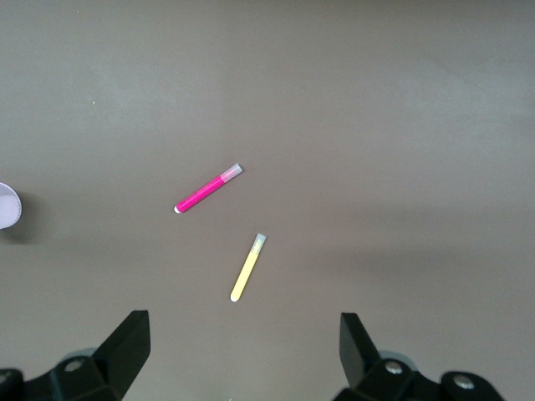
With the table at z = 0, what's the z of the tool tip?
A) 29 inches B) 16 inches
B
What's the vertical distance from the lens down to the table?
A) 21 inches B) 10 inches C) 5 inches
A
